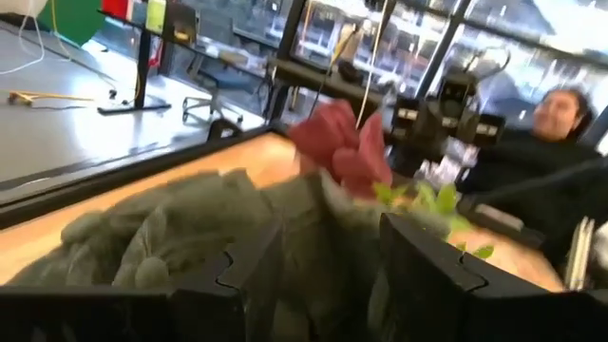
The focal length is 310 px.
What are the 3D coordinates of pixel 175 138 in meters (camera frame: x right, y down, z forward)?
(-1.244, -0.348, 2.895)

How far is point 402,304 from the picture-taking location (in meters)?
0.087

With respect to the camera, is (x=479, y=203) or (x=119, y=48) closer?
(x=479, y=203)

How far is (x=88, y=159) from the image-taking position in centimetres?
210.8

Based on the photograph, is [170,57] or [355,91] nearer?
[355,91]

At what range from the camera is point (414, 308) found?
7.9 cm

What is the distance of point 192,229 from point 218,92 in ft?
12.194

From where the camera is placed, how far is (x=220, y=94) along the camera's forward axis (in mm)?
3604

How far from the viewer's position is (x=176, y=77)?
13.863 ft

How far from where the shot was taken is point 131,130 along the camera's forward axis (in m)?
2.709

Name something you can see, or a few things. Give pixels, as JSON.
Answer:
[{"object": "person", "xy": [560, 113]}]

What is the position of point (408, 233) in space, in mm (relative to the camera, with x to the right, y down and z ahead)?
(28, 16, 86)

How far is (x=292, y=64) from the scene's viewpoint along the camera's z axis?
1.200 metres

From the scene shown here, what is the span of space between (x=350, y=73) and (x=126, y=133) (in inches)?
86.93

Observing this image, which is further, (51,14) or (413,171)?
(51,14)

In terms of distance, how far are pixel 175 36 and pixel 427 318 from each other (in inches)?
114.80

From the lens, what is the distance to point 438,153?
2.306 feet

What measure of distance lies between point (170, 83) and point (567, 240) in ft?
15.014
